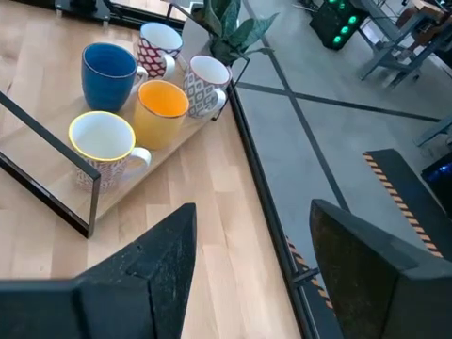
**For a two-finger grasp, how wide is the orange mug at x=162, y=103? Reply in plain English.**
I'd estimate 3.0 in.

**How long is the orange mug at x=162, y=103 in reality? Reply in plain English.**
About 4.6 in, I think.

**How far would I have to move to get from the blue mug at x=104, y=56 to the orange mug at x=162, y=103 in a straight line? Reply in plain English.**
It comes to 5.0 in.

